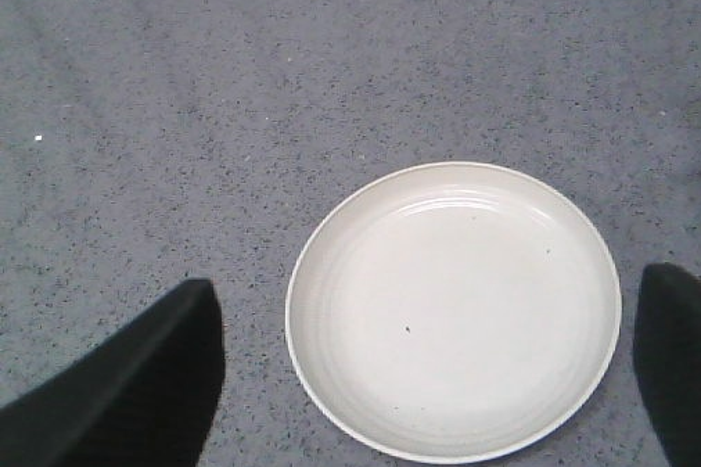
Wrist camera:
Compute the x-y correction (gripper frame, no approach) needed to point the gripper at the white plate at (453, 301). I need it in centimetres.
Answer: Move 1.9 centimetres right and 17.1 centimetres down.
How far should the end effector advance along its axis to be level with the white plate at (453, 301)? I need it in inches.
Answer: Estimated 9.9 inches.
